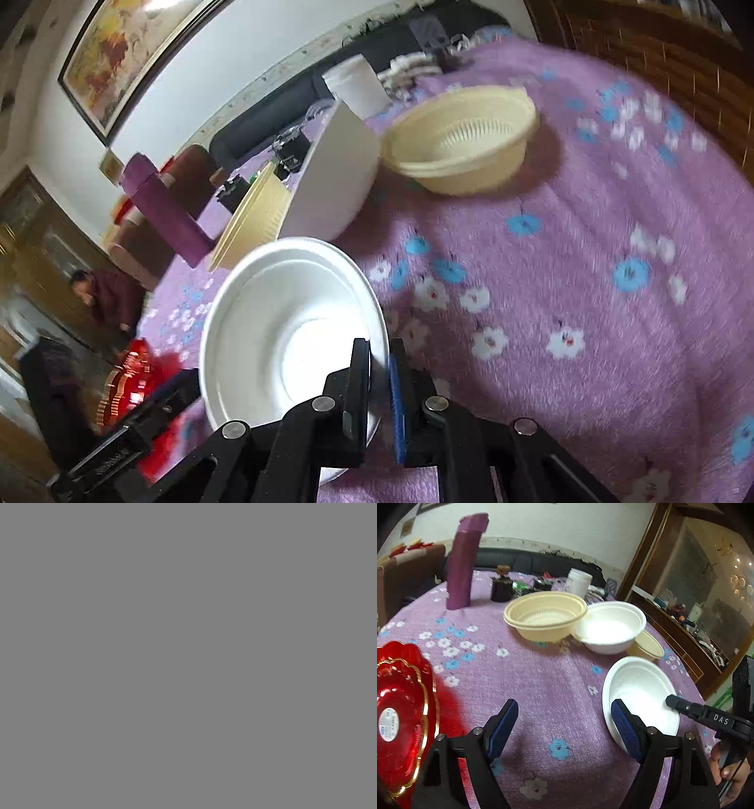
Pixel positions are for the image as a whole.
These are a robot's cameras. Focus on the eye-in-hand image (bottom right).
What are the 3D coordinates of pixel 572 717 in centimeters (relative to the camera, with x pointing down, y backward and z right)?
(6.7, -16.3, 0.9)

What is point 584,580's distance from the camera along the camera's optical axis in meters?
0.442

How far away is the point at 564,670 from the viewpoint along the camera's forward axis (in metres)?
0.217

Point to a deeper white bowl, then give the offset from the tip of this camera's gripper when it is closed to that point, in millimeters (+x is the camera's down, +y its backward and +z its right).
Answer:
[610, 628], offset (-106, -165, 99)

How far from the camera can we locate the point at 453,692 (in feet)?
0.423

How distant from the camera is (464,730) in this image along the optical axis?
0.349 ft

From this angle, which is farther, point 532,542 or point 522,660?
point 532,542

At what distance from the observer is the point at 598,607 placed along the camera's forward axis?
312 mm

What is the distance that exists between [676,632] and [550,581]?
0.985 metres

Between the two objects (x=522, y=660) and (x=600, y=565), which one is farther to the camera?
(x=600, y=565)

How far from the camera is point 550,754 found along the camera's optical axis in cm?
12.2

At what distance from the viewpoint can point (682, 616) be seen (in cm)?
83.7

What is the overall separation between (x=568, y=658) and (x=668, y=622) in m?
1.094

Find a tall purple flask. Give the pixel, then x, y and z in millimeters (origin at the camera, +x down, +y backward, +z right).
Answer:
(463, 564), at (-193, -185, -203)

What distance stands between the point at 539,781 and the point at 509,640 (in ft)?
0.681

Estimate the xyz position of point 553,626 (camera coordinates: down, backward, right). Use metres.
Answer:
(-0.047, -0.190, -0.016)

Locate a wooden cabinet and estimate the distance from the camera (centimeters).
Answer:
(677, 641), 82.9 centimeters

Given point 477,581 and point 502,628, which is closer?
point 502,628

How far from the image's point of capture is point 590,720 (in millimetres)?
166

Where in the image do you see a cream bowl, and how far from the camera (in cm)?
(546, 618), 29.5 cm

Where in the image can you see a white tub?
(578,582)

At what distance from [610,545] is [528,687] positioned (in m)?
1.974

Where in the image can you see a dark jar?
[500, 585]
